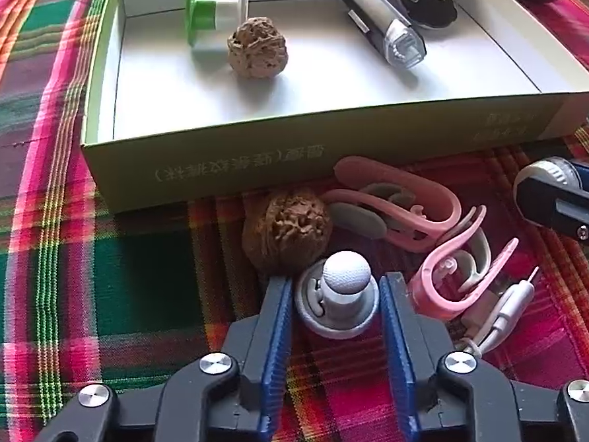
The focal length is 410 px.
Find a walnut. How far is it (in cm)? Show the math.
Location: (257, 57)
Opposite edges: (227, 51), (286, 45)
Size in the image = sqrt((286 - 227)^2 + (51 - 45)^2) = 59 px
True size: about 2.6 cm
Distance = focal length * true size / size in the image = 410 * 2.6 / 59 = 18.1 cm
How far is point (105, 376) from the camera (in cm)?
10.0
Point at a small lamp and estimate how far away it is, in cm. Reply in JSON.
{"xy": [383, 30], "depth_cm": 19.8}
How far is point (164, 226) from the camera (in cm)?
13.5
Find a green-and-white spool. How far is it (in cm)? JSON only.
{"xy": [216, 14], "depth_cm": 18.2}
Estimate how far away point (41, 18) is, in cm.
20.4
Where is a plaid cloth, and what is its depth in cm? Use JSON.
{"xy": [5, 261], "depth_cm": 11.3}
